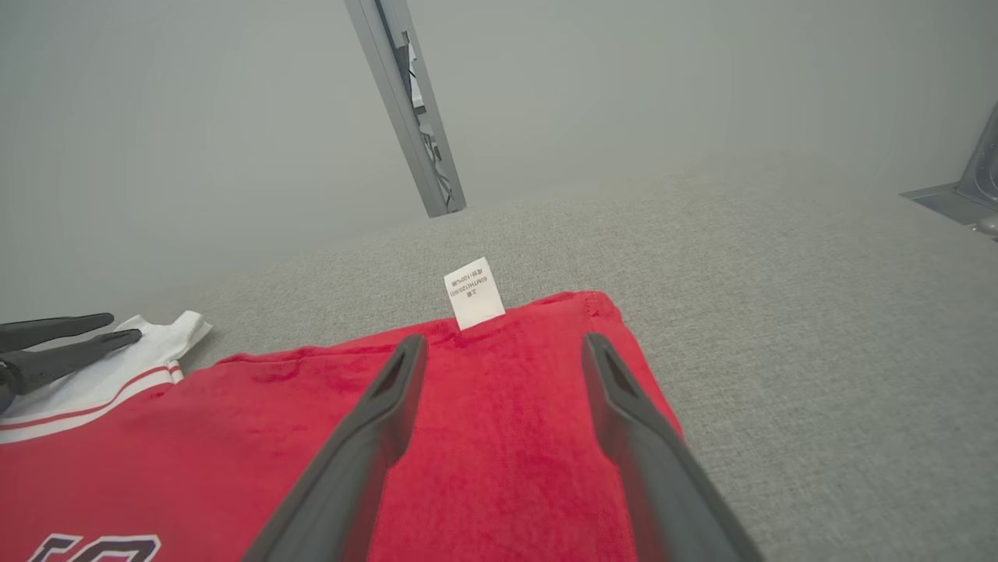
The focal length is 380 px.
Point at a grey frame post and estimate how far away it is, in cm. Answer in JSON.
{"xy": [405, 101], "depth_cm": 56.0}
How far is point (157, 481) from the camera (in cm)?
17.7
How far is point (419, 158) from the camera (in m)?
0.606
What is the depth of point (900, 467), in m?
0.125
